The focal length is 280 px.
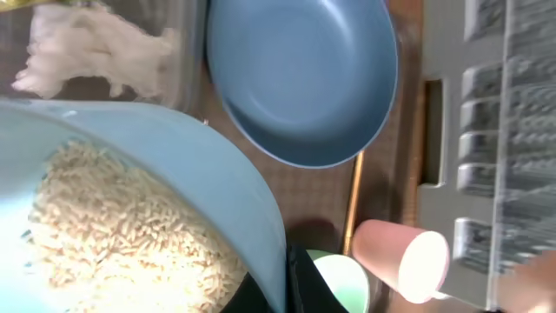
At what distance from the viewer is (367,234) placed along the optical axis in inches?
13.39

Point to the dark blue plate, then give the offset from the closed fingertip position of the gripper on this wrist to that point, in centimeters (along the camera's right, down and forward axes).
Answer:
[303, 78], offset (2.6, -11.7, 20.6)

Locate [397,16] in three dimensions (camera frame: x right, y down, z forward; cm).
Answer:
(15.0, -18.1, 35.9)

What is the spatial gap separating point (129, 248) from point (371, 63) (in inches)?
11.41

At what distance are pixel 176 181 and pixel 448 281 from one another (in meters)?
0.439

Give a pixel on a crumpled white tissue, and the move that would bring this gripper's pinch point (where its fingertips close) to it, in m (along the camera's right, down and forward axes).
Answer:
(95, 52), offset (-0.124, -0.104, 0.094)

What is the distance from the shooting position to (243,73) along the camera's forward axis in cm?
26.8

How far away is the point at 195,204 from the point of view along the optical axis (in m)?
0.064

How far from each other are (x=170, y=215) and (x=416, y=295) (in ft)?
0.948

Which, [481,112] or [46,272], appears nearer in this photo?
[46,272]

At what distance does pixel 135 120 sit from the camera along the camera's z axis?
76mm

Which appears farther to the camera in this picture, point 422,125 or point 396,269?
point 422,125

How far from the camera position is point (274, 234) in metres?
0.088

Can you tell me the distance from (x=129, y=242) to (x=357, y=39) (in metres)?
0.292

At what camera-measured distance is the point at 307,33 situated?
297 millimetres

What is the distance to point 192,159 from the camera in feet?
0.251

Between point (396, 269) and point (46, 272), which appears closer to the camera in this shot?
point (46, 272)

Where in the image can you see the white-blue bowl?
(200, 174)

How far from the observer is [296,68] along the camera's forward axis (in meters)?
0.296

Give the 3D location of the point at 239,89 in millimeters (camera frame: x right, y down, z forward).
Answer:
(-39, -63, 266)
